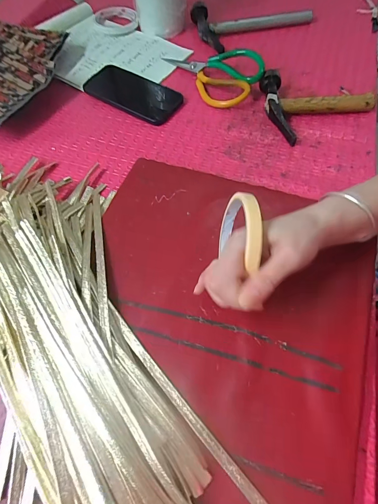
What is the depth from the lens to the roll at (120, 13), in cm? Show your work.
Edges: (94, 21), (138, 21)
Real span parallel to the image plane ≈ 8.6 cm
Span in the image = 138 − 94 = 44 px
Focal length ≈ 300 px
Depth = focal length × real span ÷ span in the image = 300 × 8.6 ÷ 44 = 58.6 cm
